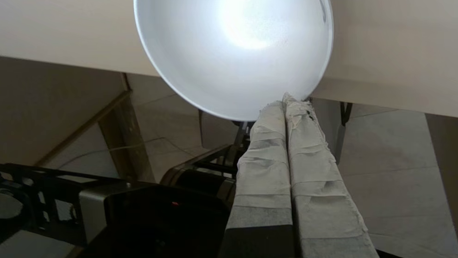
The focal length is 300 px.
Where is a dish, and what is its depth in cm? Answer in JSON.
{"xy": [233, 35], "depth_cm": 20.9}
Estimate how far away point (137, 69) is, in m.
0.277
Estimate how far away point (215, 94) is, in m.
0.205
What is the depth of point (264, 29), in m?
0.203
